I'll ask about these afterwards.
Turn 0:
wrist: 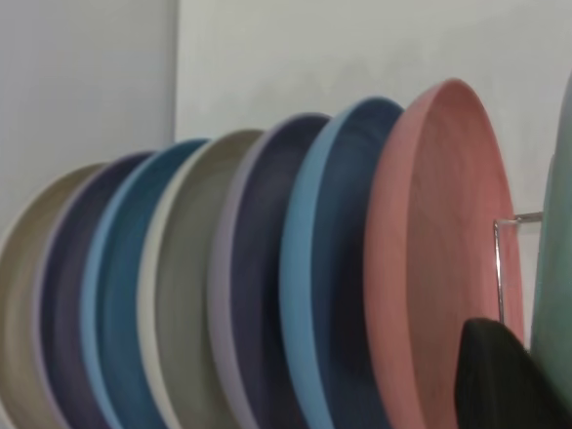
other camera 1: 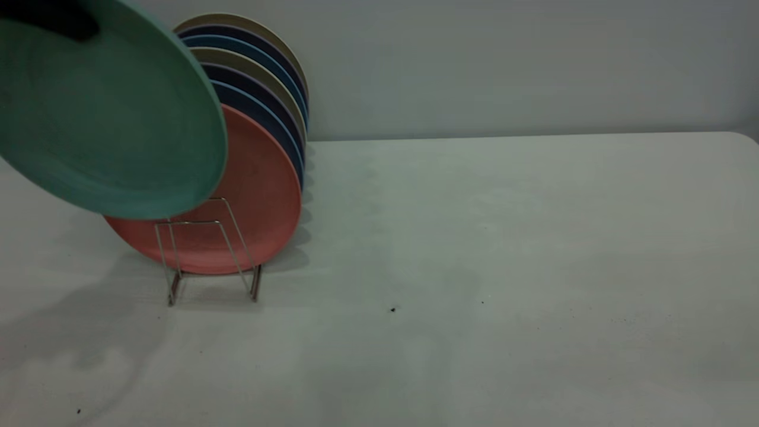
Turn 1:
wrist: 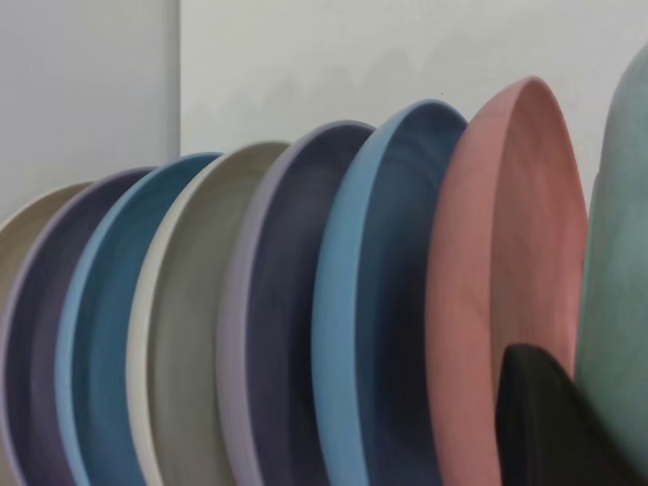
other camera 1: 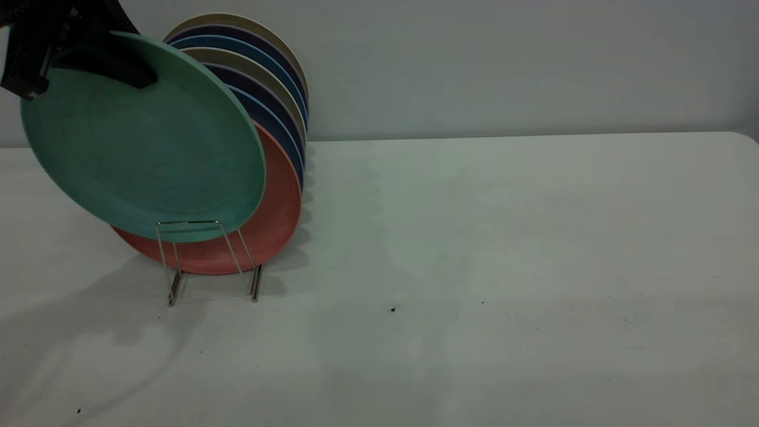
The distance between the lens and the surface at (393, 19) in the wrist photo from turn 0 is 45.9 cm.
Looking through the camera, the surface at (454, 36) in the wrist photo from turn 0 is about 43.4 cm away.
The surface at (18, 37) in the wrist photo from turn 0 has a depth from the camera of 45.4 cm.
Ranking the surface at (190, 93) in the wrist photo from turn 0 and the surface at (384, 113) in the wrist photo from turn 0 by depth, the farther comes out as the surface at (190, 93) in the wrist photo from turn 0.
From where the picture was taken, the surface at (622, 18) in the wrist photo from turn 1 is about 34.4 cm away.
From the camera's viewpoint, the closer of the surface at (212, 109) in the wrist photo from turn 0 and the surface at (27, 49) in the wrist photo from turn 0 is the surface at (27, 49) in the wrist photo from turn 0.
